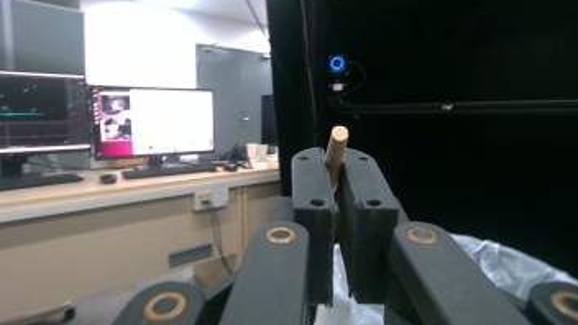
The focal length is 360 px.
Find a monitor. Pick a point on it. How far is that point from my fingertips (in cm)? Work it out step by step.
Where the fingertips would meet: pixel (324, 182), depth ~ 11.4 cm
Monitor: pixel (151, 120), depth ~ 179.4 cm
Ahead = object depth - fingertip depth = 179.4 - 11.4 = 168.0 cm
Right of the fingertips ~ -72.8 cm
Down from the fingertips ~ -20.2 cm
Total distance = sqrt(ahead**2 + right**2 + down**2) = sqrt(168.0**2 + (-72.8)**2 + (-20.2)**2) = 184.2 cm
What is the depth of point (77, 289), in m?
1.35
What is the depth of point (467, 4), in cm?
117.0
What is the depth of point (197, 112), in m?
1.94
